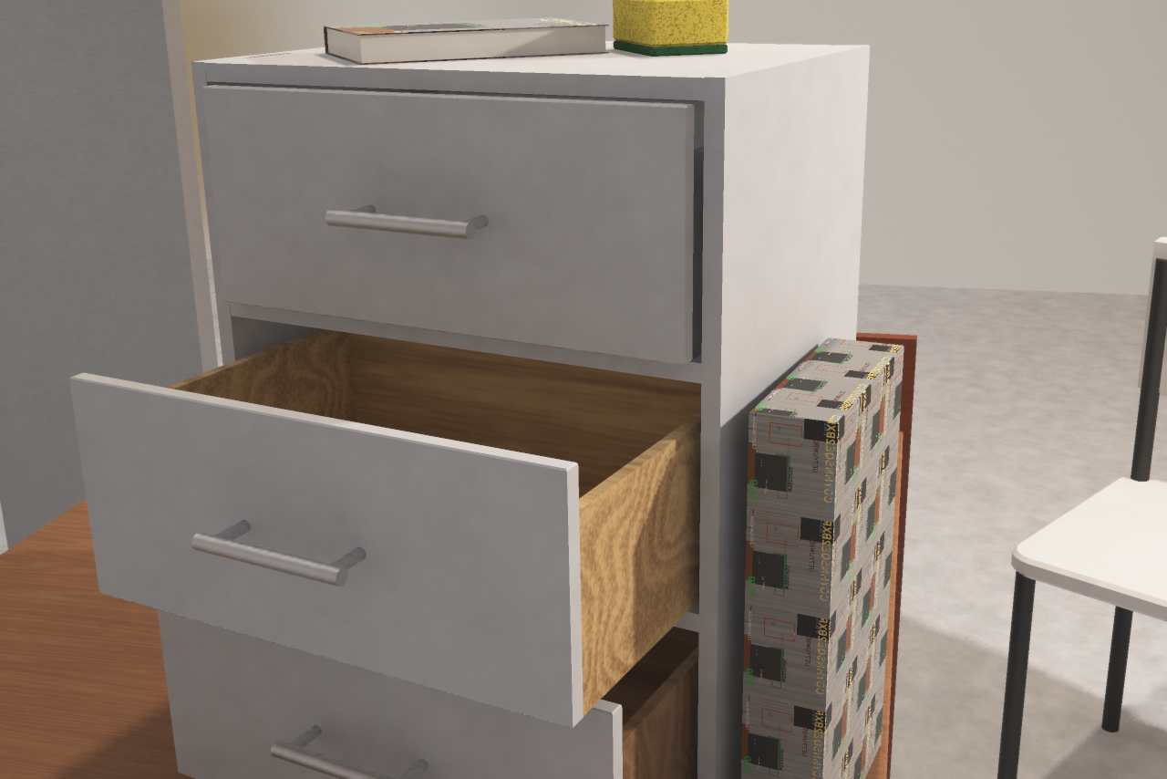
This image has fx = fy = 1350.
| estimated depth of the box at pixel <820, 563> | 82.4 cm. |
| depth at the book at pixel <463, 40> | 91.7 cm. |
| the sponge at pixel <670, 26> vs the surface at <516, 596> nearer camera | The surface at <516, 596>. |
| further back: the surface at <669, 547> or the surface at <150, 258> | The surface at <150, 258>. |
